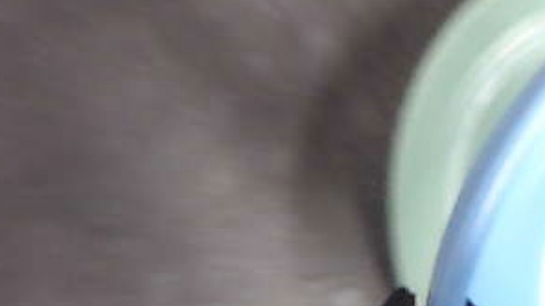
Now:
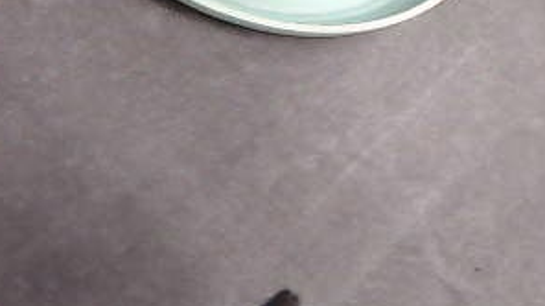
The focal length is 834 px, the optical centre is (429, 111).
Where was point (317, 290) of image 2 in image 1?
out of view
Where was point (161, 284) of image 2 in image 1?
out of view
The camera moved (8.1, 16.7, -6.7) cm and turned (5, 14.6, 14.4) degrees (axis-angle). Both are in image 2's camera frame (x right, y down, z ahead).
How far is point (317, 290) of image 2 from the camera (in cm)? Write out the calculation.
Same point in image 1: out of view, so can't triangulate
Estimated depth ~ 30.8 cm
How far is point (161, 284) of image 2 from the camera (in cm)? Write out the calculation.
Same point in image 1: out of view, so can't triangulate
Estimated depth ~ 28.6 cm
